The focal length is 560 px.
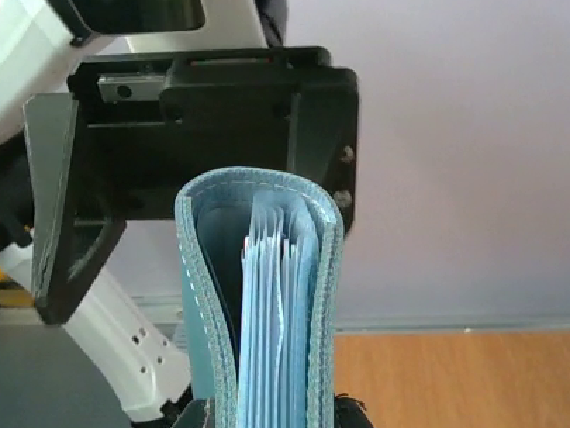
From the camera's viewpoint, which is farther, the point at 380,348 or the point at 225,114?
the point at 380,348

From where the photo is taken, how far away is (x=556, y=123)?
0.66m

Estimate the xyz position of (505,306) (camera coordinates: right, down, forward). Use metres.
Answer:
(0.318, 0.133, 0.802)

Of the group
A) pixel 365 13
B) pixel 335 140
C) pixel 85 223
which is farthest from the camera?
pixel 365 13

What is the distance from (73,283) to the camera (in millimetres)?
171

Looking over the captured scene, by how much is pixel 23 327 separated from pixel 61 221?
0.77 meters

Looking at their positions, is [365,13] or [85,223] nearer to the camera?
[85,223]

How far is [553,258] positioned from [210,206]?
0.75 m

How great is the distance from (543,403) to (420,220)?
26.4 centimetres

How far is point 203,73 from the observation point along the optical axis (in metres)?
0.20

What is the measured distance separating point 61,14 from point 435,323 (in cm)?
66.1

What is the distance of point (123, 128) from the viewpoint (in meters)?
0.20

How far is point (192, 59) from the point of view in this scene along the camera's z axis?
20.5 cm

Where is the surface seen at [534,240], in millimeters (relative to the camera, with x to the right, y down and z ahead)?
(331, 35, 744)

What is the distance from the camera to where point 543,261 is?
759 millimetres

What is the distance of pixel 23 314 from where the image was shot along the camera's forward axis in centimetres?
85.7

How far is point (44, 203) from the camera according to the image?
0.17m

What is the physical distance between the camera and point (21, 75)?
329mm

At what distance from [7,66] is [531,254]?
0.67m

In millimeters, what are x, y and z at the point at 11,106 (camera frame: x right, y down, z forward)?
(-176, -69, 352)

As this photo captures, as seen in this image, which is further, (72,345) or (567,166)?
(72,345)

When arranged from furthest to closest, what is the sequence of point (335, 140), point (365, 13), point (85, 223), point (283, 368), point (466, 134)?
1. point (466, 134)
2. point (365, 13)
3. point (85, 223)
4. point (335, 140)
5. point (283, 368)
